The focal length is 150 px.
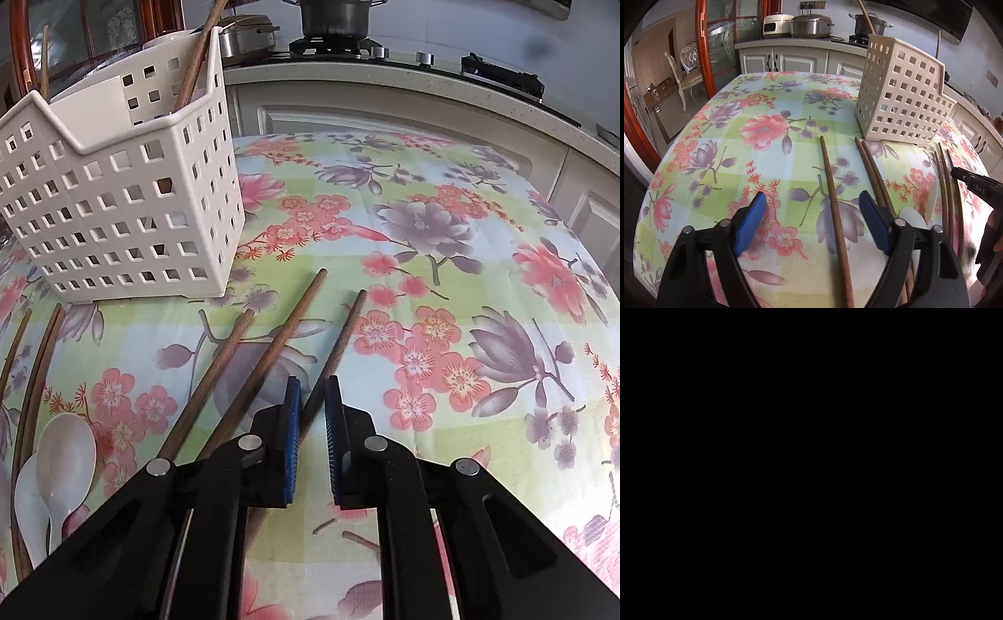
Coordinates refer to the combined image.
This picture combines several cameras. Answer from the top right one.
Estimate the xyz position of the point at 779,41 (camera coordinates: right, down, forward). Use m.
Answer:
(-0.199, -0.688, 0.669)

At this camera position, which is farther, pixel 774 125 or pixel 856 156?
pixel 774 125

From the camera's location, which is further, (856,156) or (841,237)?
(856,156)

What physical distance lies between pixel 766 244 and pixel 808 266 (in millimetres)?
43

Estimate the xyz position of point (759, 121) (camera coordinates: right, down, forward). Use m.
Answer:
(-0.087, -0.056, 0.223)

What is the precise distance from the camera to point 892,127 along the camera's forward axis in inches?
7.30

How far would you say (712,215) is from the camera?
0.390 ft

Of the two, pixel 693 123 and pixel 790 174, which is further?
pixel 693 123

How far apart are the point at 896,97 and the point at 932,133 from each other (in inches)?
4.42

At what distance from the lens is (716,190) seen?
0.138 metres

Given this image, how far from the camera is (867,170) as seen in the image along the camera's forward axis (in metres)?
0.171

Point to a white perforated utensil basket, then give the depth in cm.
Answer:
(903,99), 15.1 cm

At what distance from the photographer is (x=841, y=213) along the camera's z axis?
0.135 meters

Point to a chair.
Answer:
(691, 80)

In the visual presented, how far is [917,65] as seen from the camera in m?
0.111

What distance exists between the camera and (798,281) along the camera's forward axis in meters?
0.089

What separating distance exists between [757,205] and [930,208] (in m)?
0.178

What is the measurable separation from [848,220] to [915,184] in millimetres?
113

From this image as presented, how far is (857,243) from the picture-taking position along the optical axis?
115mm
